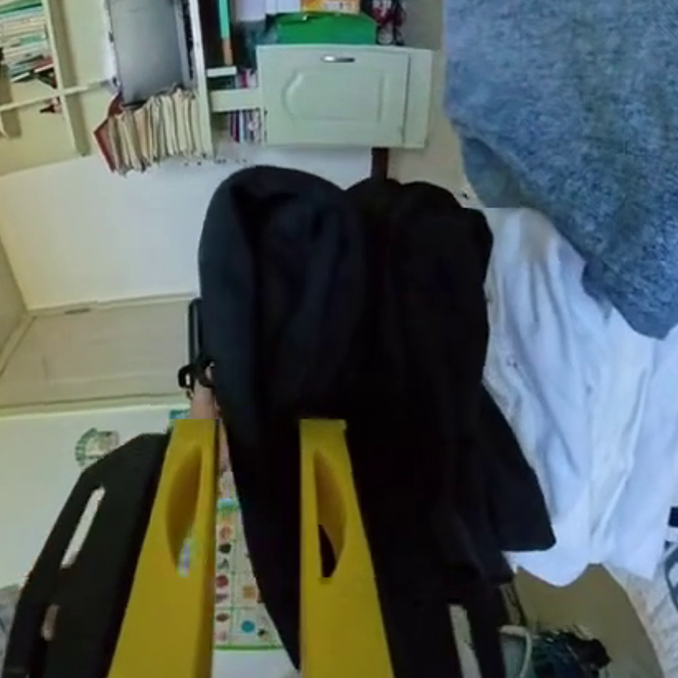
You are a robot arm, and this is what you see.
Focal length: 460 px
Along the viewing direction, how far away is pixel (284, 71)? [m] approx. 1.64 m
How far away from the viewer does pixel (312, 25) sit? [m] approx. 1.71 m
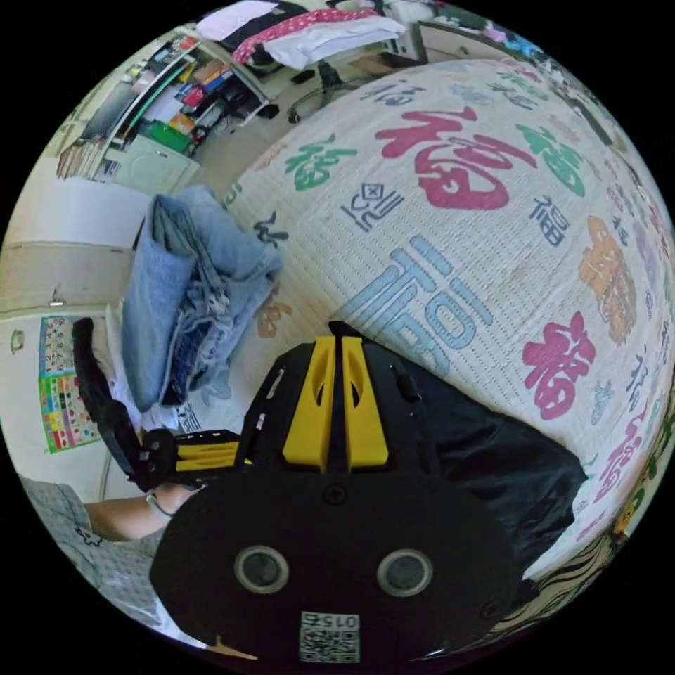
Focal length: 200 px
Along the viewing direction, how far away is pixel (336, 328)? [m] approx. 0.23 m
How far away from the viewer does pixel (265, 245) sit? [m] approx. 0.22 m
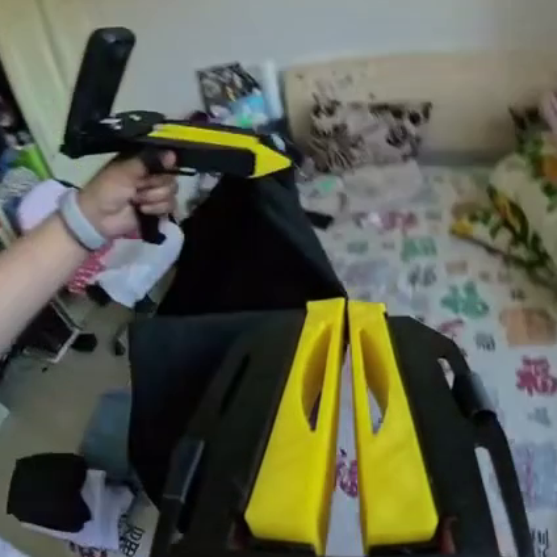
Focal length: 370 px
Along the viewing direction, how far away is pixel (506, 285)? [m] approx. 1.08 m
How far away from the viewer does pixel (524, 447) sit? [m] approx. 0.67 m
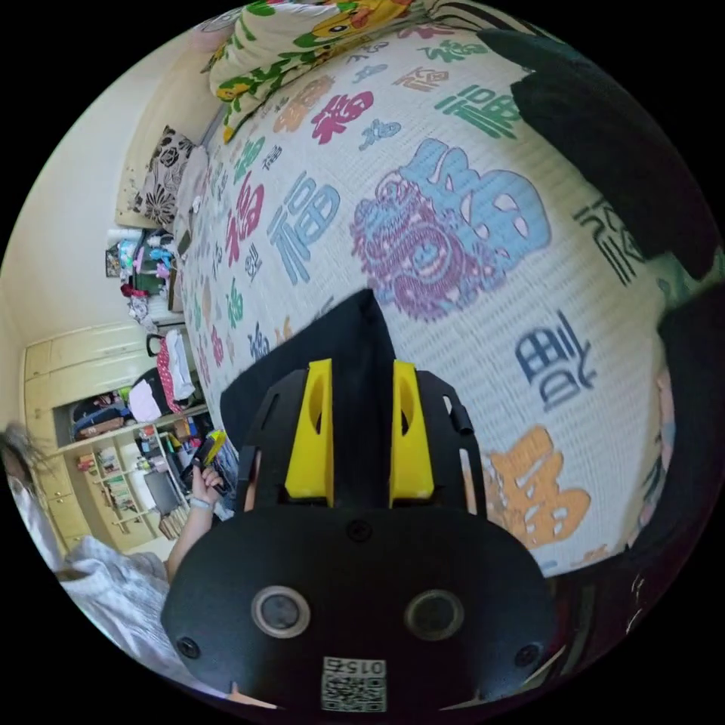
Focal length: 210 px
Along the viewing direction, how far away is pixel (223, 204)? [m] approx. 0.44 m
How far away from the viewer does pixel (491, 436) sit? [m] approx. 0.17 m
